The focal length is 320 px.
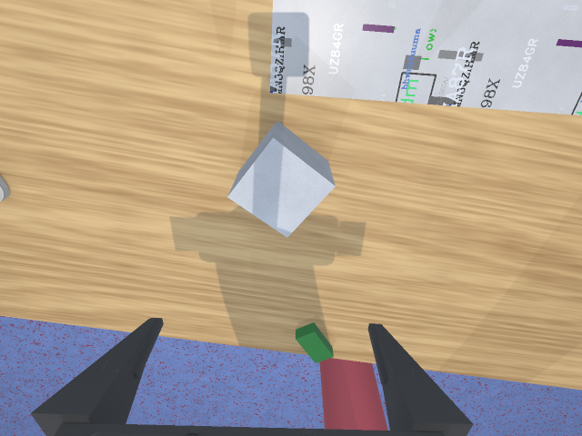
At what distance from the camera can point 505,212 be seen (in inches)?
9.45

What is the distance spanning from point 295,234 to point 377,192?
71 mm

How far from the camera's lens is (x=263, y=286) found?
10.94 inches

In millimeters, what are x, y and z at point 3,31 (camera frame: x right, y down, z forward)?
(-169, -110, 188)

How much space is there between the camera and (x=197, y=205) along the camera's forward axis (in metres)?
0.241

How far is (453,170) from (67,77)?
26.1cm

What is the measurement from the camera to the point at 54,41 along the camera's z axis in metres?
0.190

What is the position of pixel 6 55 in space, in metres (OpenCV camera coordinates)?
(-0.173, -0.099, 0.194)

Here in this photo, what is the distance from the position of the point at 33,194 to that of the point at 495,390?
187.9 cm

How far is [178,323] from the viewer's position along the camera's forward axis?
30.1cm

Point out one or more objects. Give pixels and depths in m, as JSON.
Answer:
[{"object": "cube", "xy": [282, 181], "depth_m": 0.182}, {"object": "block", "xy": [314, 342], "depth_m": 0.295}]

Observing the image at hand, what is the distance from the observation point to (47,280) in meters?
0.278

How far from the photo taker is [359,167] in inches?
8.85

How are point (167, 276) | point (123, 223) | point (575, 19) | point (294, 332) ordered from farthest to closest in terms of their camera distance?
point (294, 332), point (167, 276), point (123, 223), point (575, 19)

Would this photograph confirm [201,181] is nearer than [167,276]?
Yes

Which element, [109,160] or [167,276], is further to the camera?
[167,276]

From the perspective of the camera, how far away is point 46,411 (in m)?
0.101

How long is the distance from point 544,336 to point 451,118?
0.243 metres
